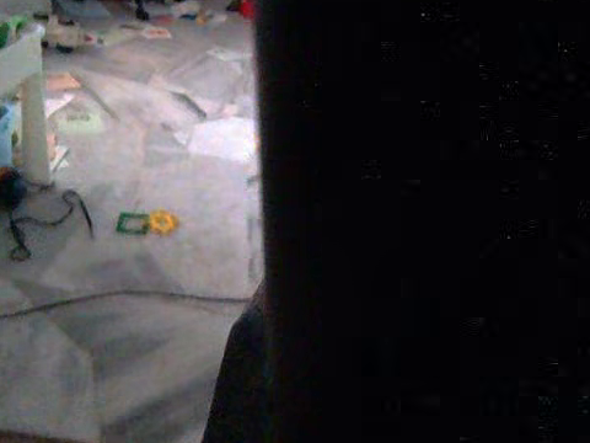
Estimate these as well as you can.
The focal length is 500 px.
The distance separating the dark bar at pixel (419, 150) and the spot at pixel (75, 396) is roughly 37.4 inches.
Seen from the camera, the dark bar at pixel (419, 150) lies at a depth of 2.0 inches.
The real-world distance between the spot at pixel (218, 257) and the spot at pixel (382, 348) is approximately 44.8 inches.
Depth-wise, of the spot at pixel (178, 334) and the spot at pixel (382, 348), the nearer is the spot at pixel (382, 348).
